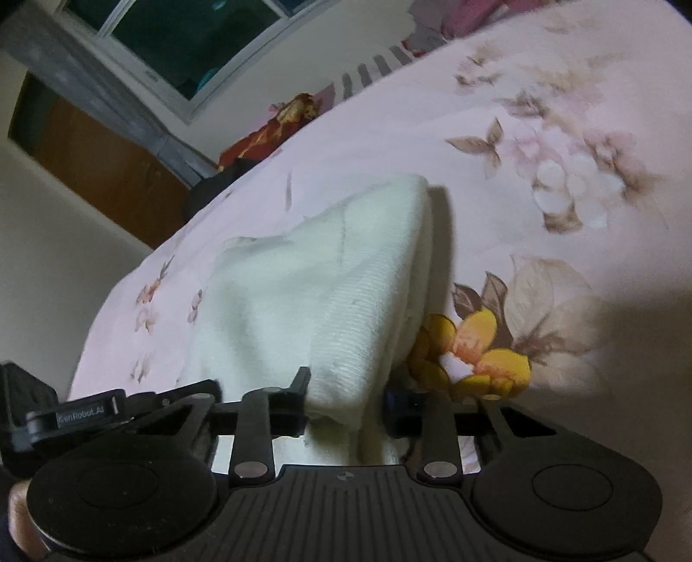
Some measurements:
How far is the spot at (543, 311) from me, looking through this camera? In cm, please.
Approx. 13.6 cm.
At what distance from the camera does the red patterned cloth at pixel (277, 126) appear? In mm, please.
Approx. 1154 mm.
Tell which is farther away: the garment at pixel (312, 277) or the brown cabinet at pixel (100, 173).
The brown cabinet.
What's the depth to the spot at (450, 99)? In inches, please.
Approx. 10.3 in.
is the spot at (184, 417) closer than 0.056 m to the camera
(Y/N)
N.
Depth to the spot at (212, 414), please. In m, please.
Approx. 0.078 m.
